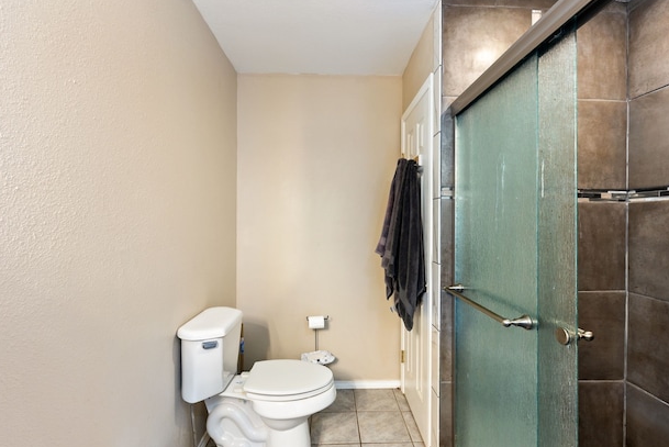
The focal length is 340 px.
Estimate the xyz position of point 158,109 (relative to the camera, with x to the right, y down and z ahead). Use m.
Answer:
(-0.70, -0.45, 1.34)

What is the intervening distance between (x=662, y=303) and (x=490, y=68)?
125cm

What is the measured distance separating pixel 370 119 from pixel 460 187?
1149 mm

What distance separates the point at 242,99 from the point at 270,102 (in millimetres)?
211

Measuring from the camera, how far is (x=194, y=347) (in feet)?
4.97

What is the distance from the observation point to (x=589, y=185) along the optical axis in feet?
5.29

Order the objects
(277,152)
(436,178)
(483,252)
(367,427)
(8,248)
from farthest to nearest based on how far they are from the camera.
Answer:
1. (277,152)
2. (367,427)
3. (436,178)
4. (483,252)
5. (8,248)

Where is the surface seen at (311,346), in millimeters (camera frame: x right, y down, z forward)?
(-171, 922, 2523)

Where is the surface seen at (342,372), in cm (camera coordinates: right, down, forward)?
(6, 112, 252)

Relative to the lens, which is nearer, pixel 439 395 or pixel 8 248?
pixel 8 248

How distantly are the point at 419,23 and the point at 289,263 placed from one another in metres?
1.75

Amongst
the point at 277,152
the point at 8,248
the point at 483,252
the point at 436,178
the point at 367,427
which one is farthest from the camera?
the point at 277,152

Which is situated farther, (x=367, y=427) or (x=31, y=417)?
(x=367, y=427)

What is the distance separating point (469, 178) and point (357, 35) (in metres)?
1.13

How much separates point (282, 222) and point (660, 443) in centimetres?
230

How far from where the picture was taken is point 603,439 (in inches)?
63.6

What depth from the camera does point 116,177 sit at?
3.57ft

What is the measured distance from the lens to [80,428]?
0.93m

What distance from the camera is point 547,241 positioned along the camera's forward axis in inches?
39.5

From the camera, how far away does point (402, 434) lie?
1.98 metres

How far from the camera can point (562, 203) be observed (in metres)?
0.94

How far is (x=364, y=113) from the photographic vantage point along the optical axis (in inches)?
98.7

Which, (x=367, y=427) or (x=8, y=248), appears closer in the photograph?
(x=8, y=248)
